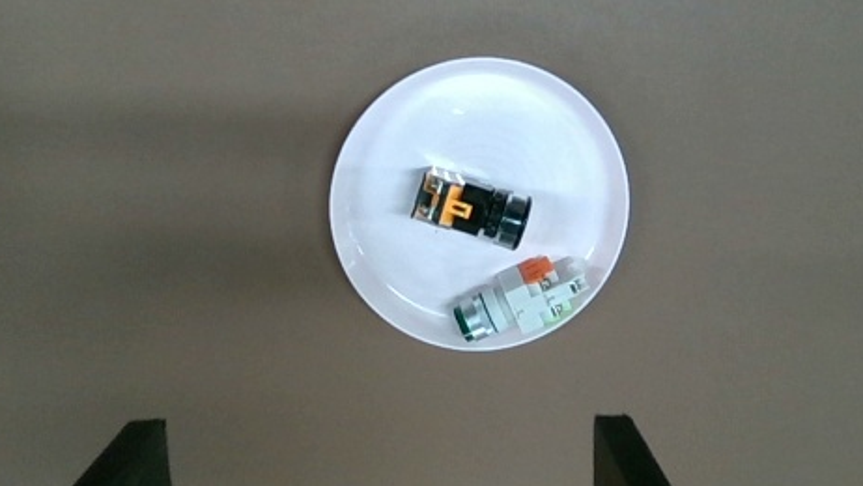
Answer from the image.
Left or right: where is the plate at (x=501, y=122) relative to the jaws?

right

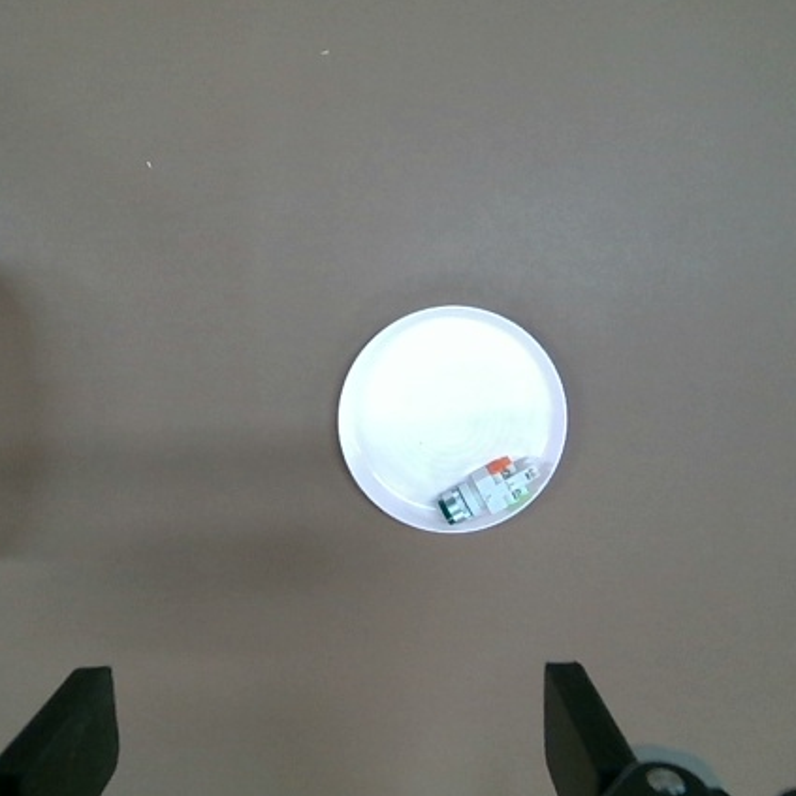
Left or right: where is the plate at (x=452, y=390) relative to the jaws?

right

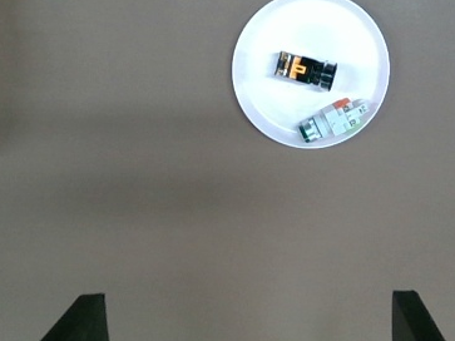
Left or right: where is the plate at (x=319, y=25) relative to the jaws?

right

